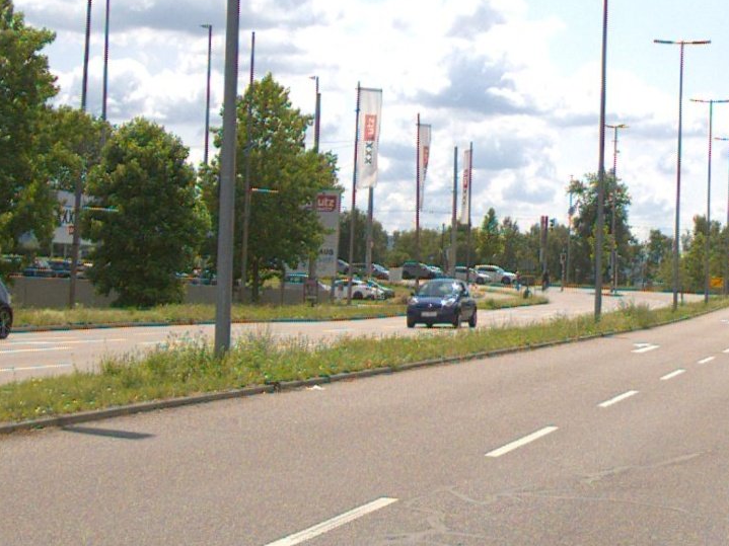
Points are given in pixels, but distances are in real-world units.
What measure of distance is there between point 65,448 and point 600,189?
37.4 metres

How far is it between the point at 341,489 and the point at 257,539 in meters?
2.16

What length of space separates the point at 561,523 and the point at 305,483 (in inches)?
83.8

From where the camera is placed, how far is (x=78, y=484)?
36.7ft

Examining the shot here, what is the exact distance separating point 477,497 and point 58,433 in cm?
412

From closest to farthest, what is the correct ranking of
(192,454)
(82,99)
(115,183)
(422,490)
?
(422,490)
(192,454)
(82,99)
(115,183)

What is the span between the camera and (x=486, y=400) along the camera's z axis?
19576 mm

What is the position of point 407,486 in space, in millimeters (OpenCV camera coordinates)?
(307, 1475, 11840)

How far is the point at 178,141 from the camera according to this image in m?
63.3

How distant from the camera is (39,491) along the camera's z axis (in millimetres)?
10622

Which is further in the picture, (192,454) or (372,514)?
(192,454)

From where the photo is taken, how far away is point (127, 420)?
15092 millimetres

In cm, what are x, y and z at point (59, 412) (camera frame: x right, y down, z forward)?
(-266, 117, 1446)

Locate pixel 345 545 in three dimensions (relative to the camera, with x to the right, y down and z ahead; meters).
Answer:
(-0.10, 1.46, 9.25)

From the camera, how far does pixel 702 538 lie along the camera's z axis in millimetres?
10244

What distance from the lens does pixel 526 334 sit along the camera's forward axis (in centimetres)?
3516

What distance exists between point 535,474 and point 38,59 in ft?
133

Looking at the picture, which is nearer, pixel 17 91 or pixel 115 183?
pixel 17 91

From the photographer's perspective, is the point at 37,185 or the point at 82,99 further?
the point at 82,99

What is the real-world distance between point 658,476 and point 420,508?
304cm

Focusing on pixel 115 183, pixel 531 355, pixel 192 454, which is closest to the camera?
pixel 192 454

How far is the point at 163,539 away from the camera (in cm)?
924

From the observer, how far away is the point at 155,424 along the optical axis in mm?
14867
